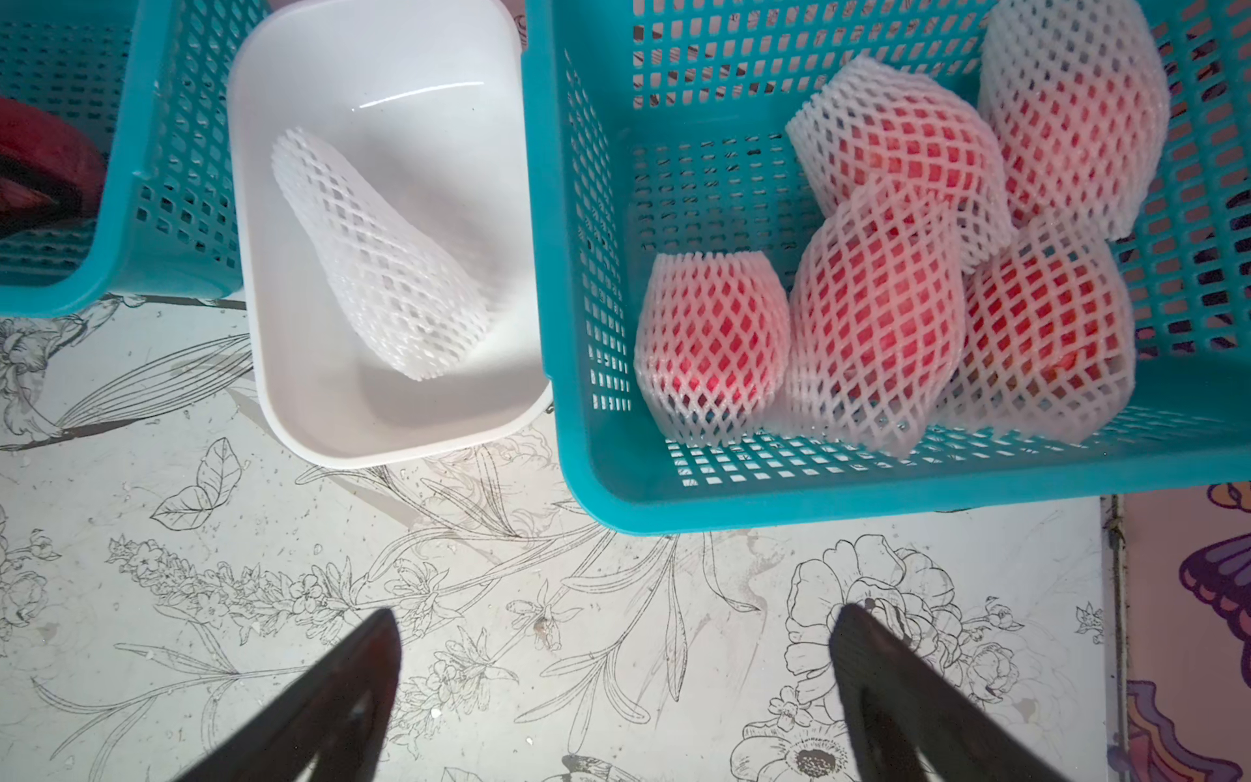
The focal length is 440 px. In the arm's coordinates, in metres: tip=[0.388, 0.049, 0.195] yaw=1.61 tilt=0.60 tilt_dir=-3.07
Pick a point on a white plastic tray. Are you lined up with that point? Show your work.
White plastic tray: pixel (397, 77)
Where the gripper would land if lowered vertically: (625, 514)
Offset right in the picture ≈ -0.149 m
Offset up in the picture ≈ 0.261 m
Picture right, in the arm's axes = (cos(yaw), sin(yaw)) = (cos(1.61), sin(1.61)) = (-0.039, 0.999)
Picture up, in the arm's axes = (-sin(yaw), cos(yaw)) = (-0.999, -0.039)
Move = offset right × picture right + offset up × picture up = -0.149 × (-0.039, 0.999) + 0.261 × (-0.999, -0.039) = (-0.255, -0.159) m
Target = tip + move = (0.388, 0.049) + (-0.255, -0.159) = (0.133, -0.110) m
Length of the move = √((-0.255)² + (-0.159)²) = 0.301 m
Lined up (within 0.02 m)? 0.301 ≥ 0.02, so no
